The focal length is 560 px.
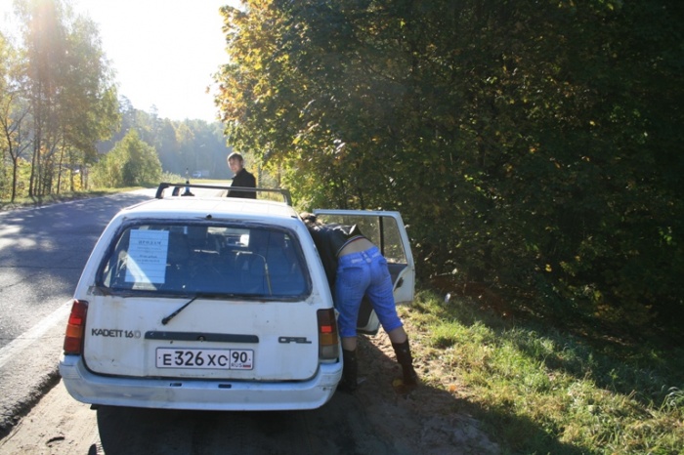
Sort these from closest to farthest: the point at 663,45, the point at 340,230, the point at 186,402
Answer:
the point at 186,402 < the point at 340,230 < the point at 663,45

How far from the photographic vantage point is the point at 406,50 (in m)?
8.69

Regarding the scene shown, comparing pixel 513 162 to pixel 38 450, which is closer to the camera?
pixel 38 450

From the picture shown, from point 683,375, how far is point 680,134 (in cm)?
343

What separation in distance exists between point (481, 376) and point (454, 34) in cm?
557

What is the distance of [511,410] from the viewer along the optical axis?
4320 mm

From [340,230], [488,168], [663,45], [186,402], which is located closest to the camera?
[186,402]

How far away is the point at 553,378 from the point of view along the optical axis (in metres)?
5.02

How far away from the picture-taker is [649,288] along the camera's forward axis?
8.38m

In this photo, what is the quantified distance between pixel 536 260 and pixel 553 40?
354cm

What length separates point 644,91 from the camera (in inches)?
312

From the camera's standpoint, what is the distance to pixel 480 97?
28.8 ft

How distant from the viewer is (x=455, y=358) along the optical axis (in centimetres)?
549

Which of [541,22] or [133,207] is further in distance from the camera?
[541,22]

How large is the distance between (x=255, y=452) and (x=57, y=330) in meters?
3.39

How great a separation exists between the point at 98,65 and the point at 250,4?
30.4 m

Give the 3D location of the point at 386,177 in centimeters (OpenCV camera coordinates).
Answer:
(73, -82, 912)

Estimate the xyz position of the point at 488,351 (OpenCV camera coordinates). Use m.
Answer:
(1.47, 1.25, 5.62)

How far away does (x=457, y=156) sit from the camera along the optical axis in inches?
340

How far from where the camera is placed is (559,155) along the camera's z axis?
26.1 feet

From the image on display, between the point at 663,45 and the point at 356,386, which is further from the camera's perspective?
the point at 663,45

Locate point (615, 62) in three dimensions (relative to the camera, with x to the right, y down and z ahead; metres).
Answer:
(3.96, -2.39, 8.09)

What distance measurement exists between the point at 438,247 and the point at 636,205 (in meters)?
3.14
